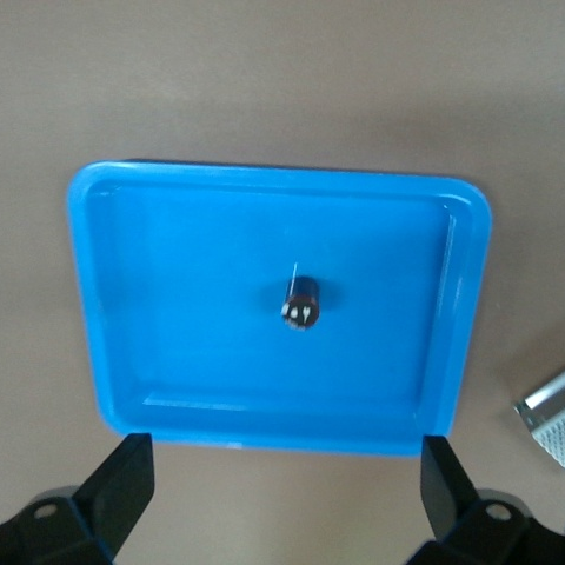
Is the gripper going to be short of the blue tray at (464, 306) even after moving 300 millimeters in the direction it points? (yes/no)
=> No
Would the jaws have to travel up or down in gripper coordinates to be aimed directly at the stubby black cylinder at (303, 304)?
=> The gripper should go up.
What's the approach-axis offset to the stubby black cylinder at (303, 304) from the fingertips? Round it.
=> About 20 centimeters, forward only.
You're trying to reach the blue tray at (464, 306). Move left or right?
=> Going by the photo, right.
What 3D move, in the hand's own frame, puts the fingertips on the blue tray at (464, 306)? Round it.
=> It's 14 centimeters to the right, 3 centimeters up and 22 centimeters forward in the gripper's frame.
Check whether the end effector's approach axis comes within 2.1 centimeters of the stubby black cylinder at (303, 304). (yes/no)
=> No
